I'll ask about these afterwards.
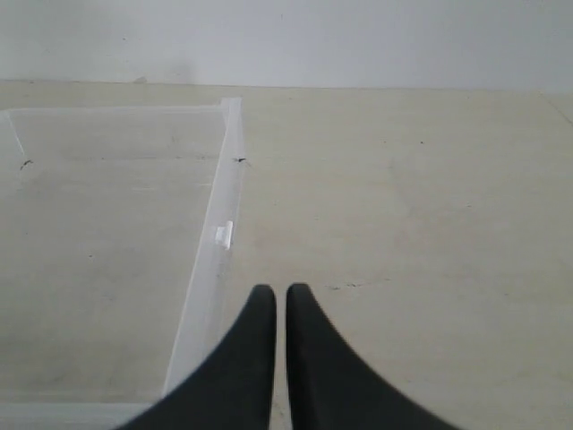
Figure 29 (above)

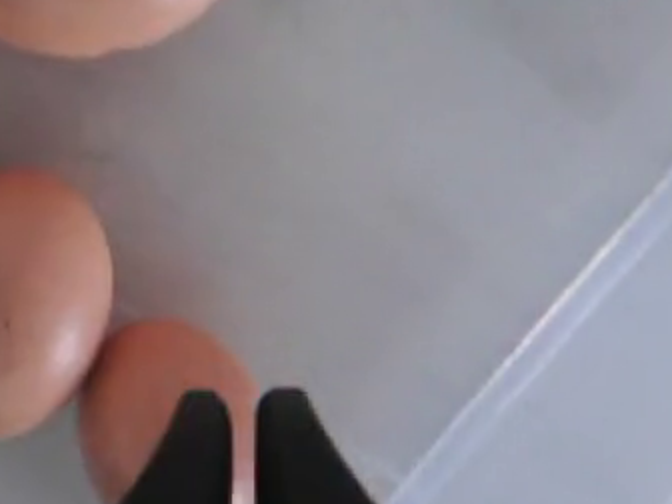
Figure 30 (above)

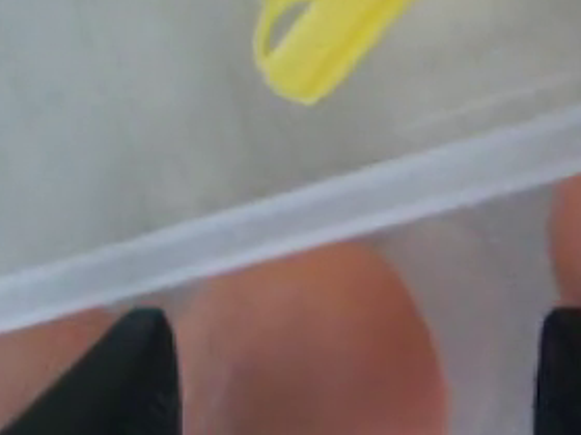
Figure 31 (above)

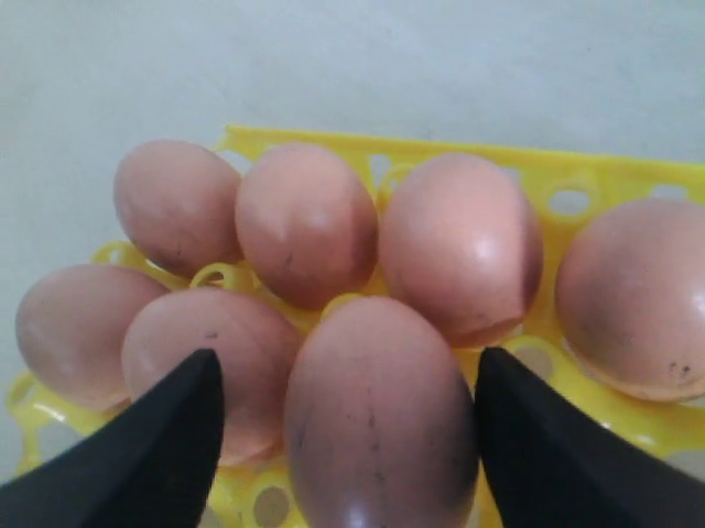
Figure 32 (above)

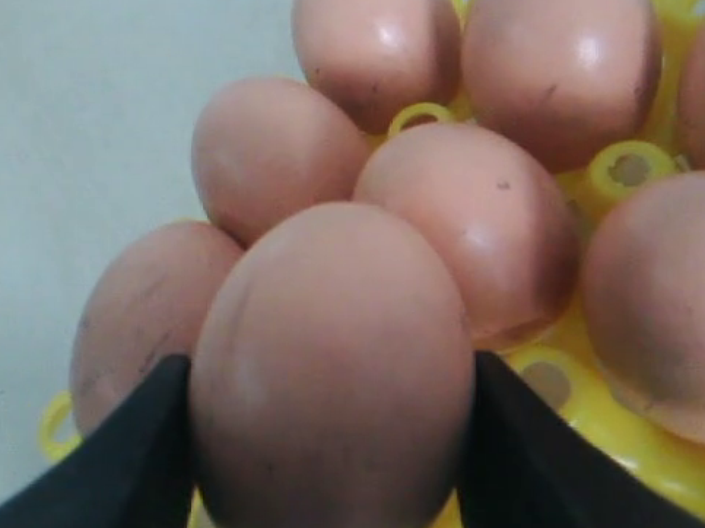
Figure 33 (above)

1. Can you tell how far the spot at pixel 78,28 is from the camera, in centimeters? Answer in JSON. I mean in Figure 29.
{"answer_cm": 62.0}
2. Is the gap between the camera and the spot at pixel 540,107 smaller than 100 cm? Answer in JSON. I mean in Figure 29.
{"answer": true}
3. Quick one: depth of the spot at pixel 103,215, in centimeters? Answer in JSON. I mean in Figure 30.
{"answer_cm": 23.7}
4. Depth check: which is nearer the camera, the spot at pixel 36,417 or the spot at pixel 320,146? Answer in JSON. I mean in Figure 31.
{"answer": "spot at pixel 36,417"}
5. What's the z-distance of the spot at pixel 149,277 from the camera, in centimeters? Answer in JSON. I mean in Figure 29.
{"answer_cm": 34.2}
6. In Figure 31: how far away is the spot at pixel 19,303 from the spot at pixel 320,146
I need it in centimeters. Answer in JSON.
{"answer_cm": 6.7}
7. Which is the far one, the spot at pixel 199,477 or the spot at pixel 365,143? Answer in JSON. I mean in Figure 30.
{"answer": "spot at pixel 365,143"}
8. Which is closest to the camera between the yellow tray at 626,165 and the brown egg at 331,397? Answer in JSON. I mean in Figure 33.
{"answer": "brown egg"}
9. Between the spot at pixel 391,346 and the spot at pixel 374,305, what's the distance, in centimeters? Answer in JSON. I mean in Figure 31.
{"answer_cm": 0.6}
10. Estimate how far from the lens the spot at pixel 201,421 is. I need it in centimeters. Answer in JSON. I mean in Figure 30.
{"answer_cm": 10.5}
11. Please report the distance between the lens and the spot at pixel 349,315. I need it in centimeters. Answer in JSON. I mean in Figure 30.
{"answer_cm": 26.5}
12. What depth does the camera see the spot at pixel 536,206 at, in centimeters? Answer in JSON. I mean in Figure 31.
{"answer_cm": 15.5}
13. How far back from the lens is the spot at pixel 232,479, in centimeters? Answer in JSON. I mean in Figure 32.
{"answer_cm": 13.5}
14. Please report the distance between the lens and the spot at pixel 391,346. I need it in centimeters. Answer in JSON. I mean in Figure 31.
{"answer_cm": 13.7}
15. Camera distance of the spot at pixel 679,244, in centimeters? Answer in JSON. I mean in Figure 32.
{"answer_cm": 10.8}
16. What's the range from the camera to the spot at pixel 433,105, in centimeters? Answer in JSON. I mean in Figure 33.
{"answer_cm": 17.2}
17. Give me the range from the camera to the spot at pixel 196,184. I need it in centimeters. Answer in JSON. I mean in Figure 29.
{"answer_cm": 44.4}
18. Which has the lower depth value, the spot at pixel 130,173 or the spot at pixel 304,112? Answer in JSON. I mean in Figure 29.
{"answer": "spot at pixel 130,173"}
